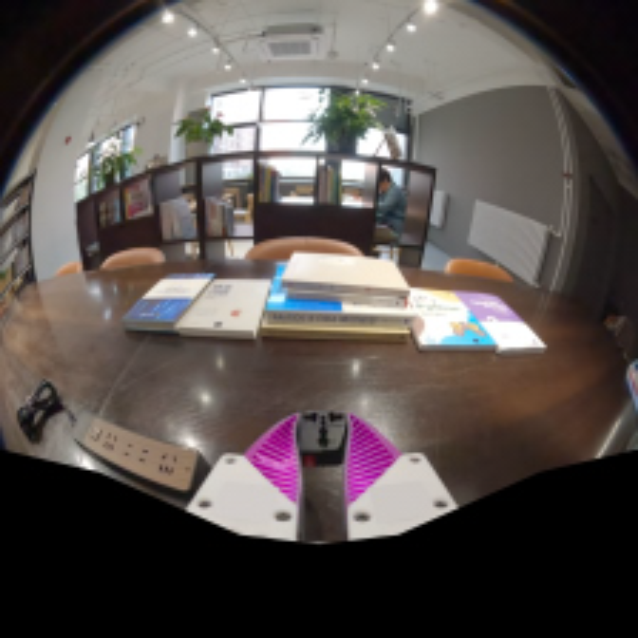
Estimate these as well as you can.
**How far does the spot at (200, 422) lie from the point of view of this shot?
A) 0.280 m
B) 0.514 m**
A)

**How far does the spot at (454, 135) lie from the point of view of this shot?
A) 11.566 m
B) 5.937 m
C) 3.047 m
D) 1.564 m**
C)

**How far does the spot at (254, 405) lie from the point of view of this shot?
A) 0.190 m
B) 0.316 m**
B)

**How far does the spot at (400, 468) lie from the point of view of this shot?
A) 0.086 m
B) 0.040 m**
A)

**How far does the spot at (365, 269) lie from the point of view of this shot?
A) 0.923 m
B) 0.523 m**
B)

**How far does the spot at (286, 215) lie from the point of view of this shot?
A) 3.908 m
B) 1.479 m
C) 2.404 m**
B)

